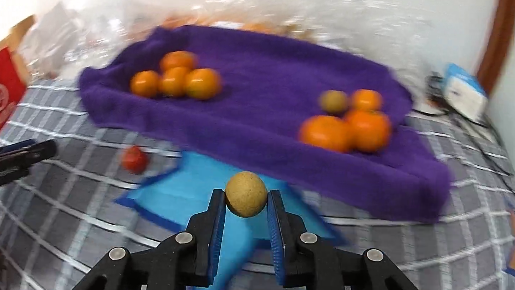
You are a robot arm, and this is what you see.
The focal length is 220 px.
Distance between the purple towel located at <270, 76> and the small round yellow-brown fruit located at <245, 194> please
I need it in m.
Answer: 0.201 metres
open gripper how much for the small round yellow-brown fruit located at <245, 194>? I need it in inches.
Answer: 0.9 inches
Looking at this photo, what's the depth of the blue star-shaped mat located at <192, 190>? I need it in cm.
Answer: 16.2 centimetres
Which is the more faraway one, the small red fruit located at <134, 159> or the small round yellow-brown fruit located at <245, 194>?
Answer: the small red fruit
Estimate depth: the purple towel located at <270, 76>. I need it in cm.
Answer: 27.4 centimetres
